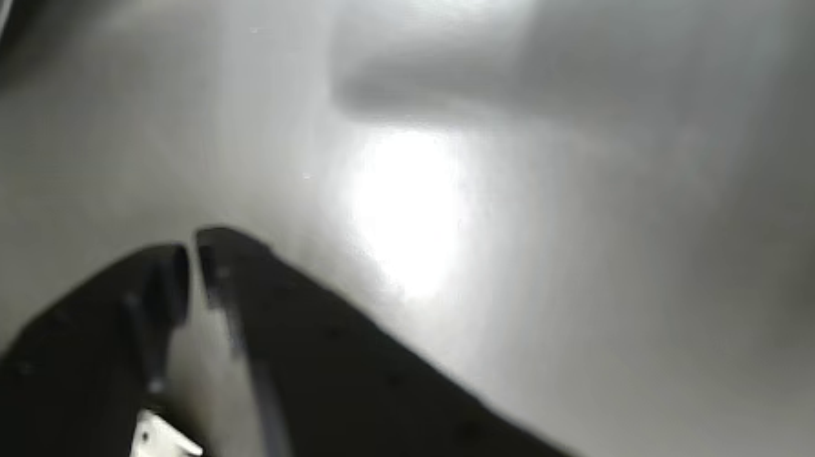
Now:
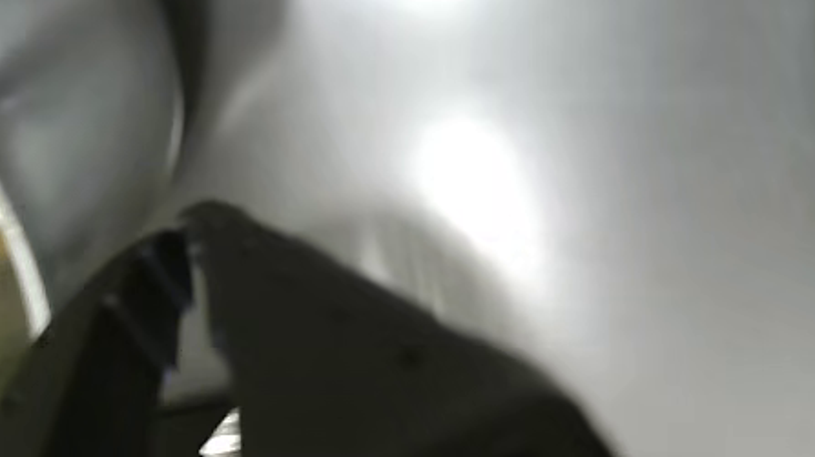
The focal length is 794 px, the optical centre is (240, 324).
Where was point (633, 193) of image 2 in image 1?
[638, 327]
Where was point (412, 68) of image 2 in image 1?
[362, 17]
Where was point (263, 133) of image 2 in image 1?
[118, 52]
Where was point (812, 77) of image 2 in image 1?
out of view
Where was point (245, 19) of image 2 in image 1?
out of view
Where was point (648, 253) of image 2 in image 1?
[622, 414]
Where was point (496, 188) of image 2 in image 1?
[432, 242]
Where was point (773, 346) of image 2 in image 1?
out of view
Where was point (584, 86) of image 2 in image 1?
[631, 141]
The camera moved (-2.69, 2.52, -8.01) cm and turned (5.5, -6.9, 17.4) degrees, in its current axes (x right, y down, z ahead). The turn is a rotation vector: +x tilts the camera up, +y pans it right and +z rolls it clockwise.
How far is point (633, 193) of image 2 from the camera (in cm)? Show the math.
Match in image 1: (638, 327)
Lens distortion: too large to triangulate
Depth ≈ 19.6 cm
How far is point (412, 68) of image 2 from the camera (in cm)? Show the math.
Match in image 1: (362, 17)
Lens distortion: too large to triangulate
Depth ≈ 20.2 cm
